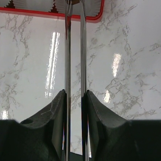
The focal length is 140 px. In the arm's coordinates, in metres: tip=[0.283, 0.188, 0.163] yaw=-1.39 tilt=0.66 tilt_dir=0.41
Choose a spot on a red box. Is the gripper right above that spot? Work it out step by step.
Red box: pixel (35, 12)
Going straight down, the gripper lands at: (89, 68)
Gap right in the picture ≈ -0.080 m
Gap up in the picture ≈ 0.099 m
Picture right, in the arm's axes = (cos(yaw), sin(yaw)) = (cos(-1.39), sin(-1.39)) = (0.180, -0.984)
Picture up, in the arm's axes = (-sin(yaw), cos(yaw)) = (0.984, 0.180)
Move = gap right * picture right + gap up * picture up = -0.080 * (0.180, -0.984) + 0.099 * (0.984, 0.180) = (0.083, 0.097) m
Goal = tip + move = (0.283, 0.188) + (0.083, 0.097) = (0.366, 0.285) m
Length of the move = sqrt(0.083^2 + 0.097^2) = 0.128 m
Lined up (within 0.02 m)? 0.128 >= 0.02, so no
